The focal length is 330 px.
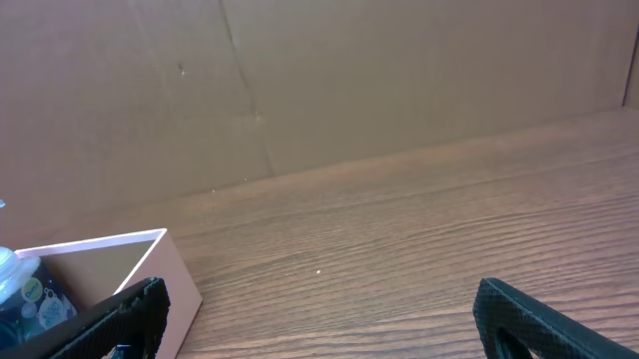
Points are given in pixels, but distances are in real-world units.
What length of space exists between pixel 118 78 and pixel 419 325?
0.596 meters

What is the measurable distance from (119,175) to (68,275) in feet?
1.066

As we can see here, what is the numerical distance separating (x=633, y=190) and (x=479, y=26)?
12.64 inches

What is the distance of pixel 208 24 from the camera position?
52.3 cm

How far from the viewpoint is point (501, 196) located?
1.406 ft

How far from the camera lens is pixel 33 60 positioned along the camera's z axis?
1.777ft

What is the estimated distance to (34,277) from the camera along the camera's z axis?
31.9cm

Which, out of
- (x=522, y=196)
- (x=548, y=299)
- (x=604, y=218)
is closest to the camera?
(x=548, y=299)

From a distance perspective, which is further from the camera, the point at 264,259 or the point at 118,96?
the point at 118,96

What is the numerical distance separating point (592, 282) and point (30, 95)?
83.9 cm

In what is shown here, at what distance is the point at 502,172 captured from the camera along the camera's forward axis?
19.05 inches

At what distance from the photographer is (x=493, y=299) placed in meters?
0.084

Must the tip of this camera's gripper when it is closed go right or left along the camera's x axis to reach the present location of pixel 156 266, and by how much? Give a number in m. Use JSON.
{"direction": "left", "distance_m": 0.150}

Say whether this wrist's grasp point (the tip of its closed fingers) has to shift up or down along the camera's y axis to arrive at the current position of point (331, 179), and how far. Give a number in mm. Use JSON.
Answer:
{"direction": "up", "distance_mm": 33}

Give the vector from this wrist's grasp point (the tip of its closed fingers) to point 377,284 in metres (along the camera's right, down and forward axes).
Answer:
(0.064, 0.077, 0.244)

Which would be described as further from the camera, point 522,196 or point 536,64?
point 536,64

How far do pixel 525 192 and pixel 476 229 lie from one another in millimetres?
106

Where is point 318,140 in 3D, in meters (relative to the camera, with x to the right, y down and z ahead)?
(0.002, -0.072, 0.612)

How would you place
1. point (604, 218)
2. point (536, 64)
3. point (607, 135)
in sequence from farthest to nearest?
point (536, 64), point (607, 135), point (604, 218)

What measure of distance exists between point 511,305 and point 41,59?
28.67 inches

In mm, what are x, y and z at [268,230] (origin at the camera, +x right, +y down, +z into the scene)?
(-71, 77, 475)

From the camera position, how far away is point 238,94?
57.3 cm

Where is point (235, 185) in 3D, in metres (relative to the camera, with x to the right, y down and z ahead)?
(-0.163, 0.016, 0.648)

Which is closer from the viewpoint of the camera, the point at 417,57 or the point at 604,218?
the point at 604,218

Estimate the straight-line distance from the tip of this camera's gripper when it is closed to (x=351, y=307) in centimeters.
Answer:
24.6

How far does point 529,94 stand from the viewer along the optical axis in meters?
0.578

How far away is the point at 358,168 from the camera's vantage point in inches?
23.60
